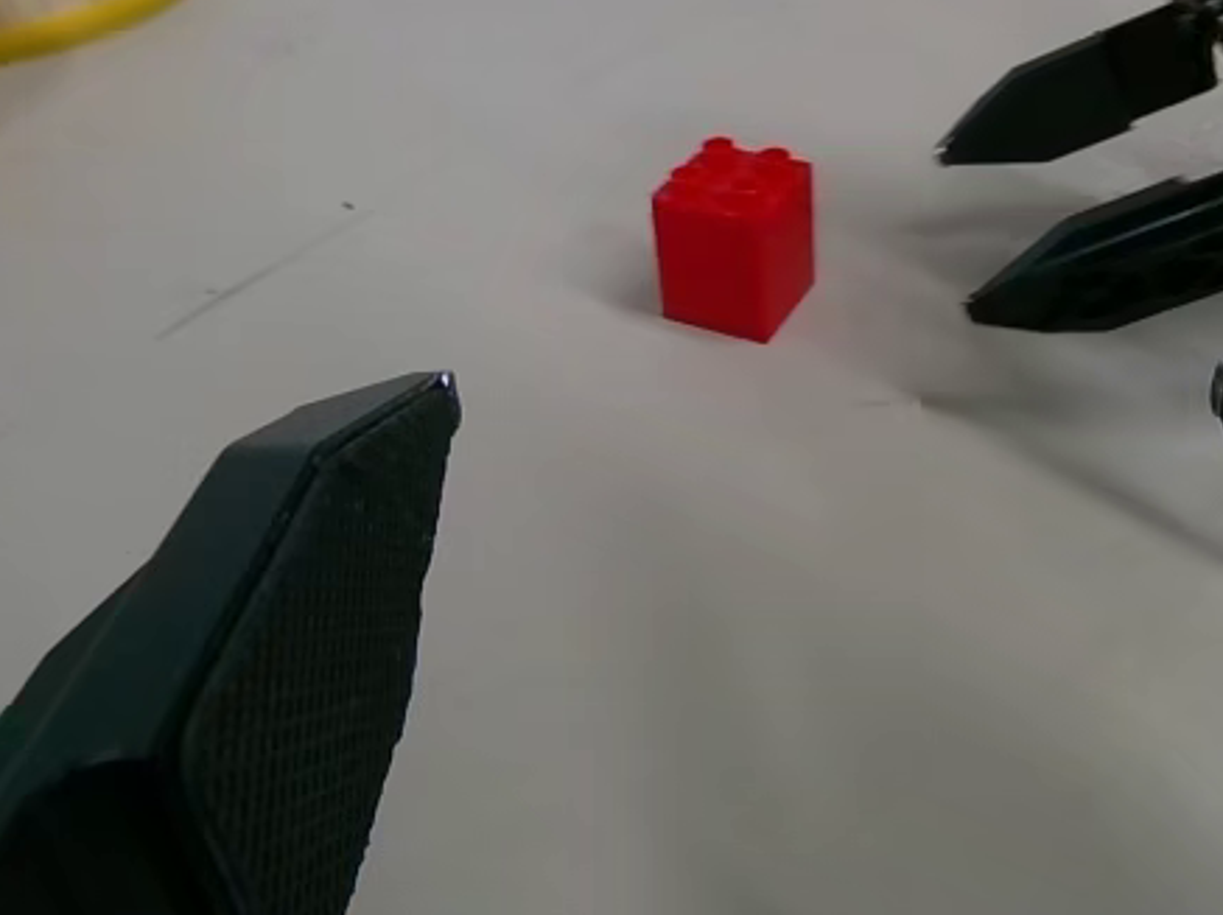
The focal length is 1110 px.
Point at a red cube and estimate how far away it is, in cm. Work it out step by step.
Position in the image: (737, 208)
Edge pixels: (733, 144), (733, 334)
Span in the image = 334 - 144 = 190 px
Actual span: about 4.7 cm
Distance from the camera = focal length * actual span / span in the image = 1110 * 4.7 / 190 = 27.5 cm
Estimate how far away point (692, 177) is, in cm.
27.0
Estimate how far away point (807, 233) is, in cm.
28.4
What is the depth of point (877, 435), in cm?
25.1
